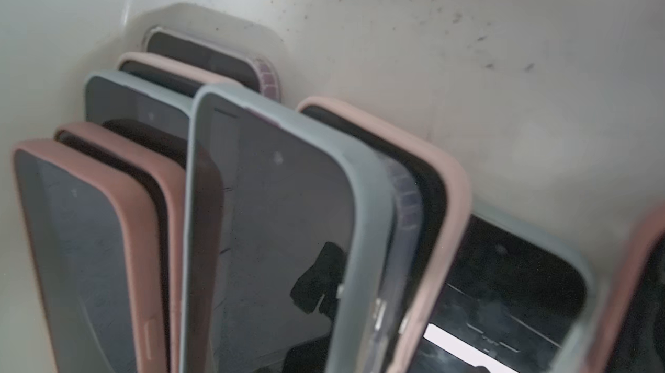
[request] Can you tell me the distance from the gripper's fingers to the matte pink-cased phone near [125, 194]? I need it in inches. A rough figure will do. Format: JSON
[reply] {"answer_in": 4}
